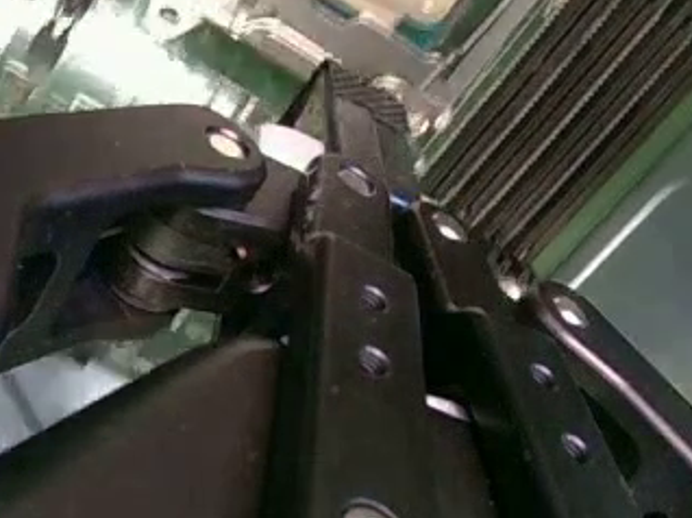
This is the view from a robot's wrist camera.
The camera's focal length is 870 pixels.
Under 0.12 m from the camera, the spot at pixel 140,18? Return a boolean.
False

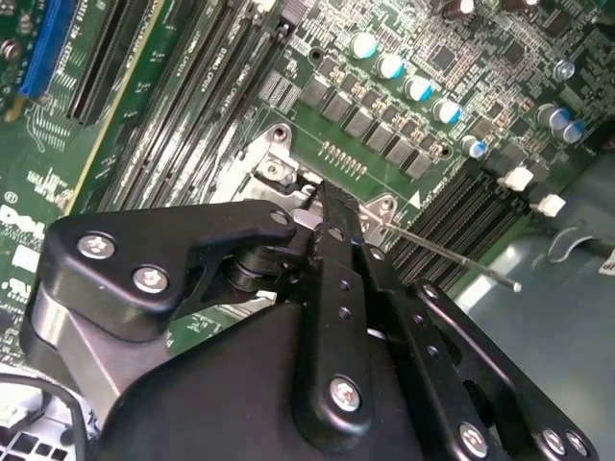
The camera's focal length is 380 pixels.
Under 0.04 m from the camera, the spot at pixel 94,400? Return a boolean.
False

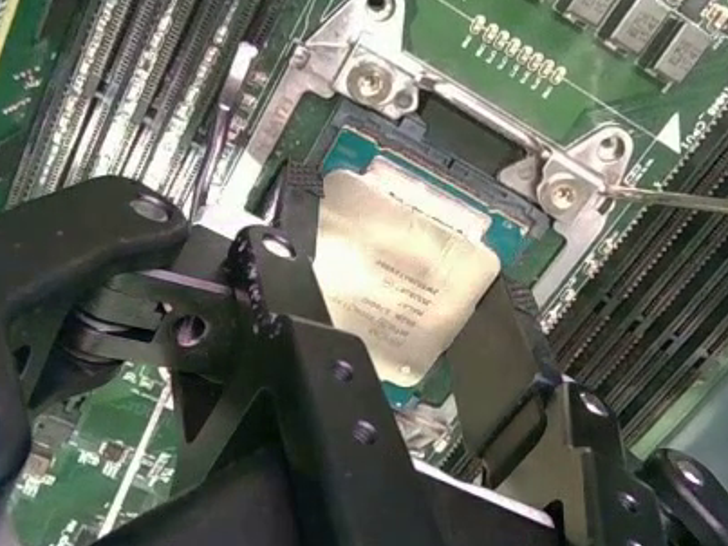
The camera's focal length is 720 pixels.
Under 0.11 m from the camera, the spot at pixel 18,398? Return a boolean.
True

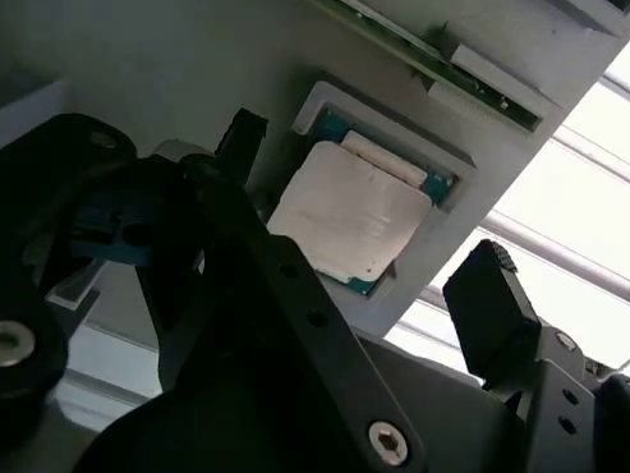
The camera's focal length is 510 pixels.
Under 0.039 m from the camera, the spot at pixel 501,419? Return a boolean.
False

